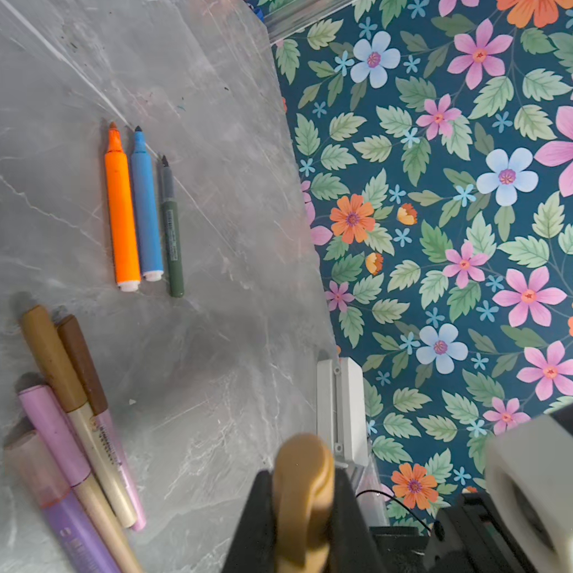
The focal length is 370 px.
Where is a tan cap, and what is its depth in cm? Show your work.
Pixel: (301, 462)
Edges: (275, 520), (329, 520)
Size in the image = 329 - 275 = 54 px
Actual size: about 1.1 cm
Distance from the camera = focal length * actual size / size in the image = 370 * 1.1 / 54 = 7.5 cm
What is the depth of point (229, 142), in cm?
46.4
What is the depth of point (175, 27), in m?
0.41
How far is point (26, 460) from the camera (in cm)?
18.7
